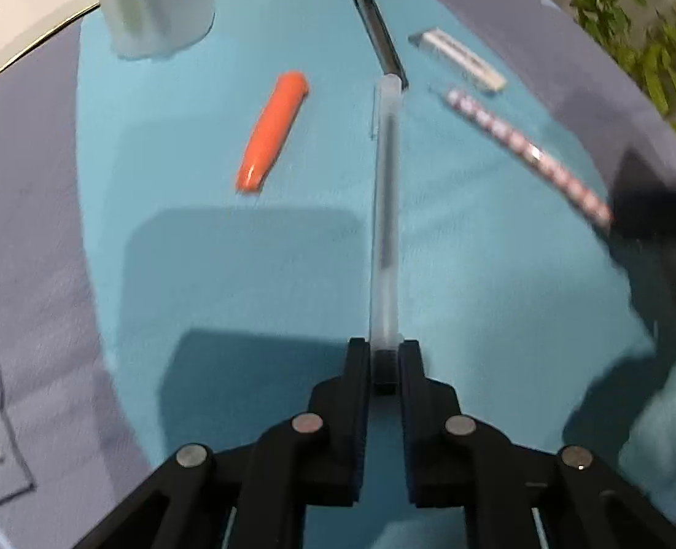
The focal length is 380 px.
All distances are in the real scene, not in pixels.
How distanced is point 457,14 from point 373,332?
0.232 metres

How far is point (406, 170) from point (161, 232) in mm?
105

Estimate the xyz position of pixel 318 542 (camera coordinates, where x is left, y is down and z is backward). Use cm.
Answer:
(1.0, 8.9, -10.2)

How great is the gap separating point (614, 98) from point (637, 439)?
0.242m

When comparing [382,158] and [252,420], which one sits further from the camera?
[382,158]

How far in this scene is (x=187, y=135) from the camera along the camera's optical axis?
15.4 cm

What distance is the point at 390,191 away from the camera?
14.7 centimetres

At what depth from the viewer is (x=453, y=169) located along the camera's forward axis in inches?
6.20

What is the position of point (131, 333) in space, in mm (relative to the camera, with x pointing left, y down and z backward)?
(76, 22, -122)

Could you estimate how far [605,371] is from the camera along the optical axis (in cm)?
12.9

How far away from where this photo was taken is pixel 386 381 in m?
0.120

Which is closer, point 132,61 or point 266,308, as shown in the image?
point 266,308

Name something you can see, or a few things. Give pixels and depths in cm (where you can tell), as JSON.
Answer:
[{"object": "clear pen", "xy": [387, 200]}, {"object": "black utility knife", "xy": [378, 31], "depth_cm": 18.6}, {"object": "orange marker", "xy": [274, 132], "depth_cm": 14.7}, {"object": "white eraser", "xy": [458, 59], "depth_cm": 17.7}]

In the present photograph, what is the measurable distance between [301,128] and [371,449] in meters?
0.134

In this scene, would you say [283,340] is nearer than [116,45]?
Yes

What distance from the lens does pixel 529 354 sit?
0.427 feet

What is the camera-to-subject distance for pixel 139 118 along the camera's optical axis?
157mm

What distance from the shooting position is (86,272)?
5.03 inches
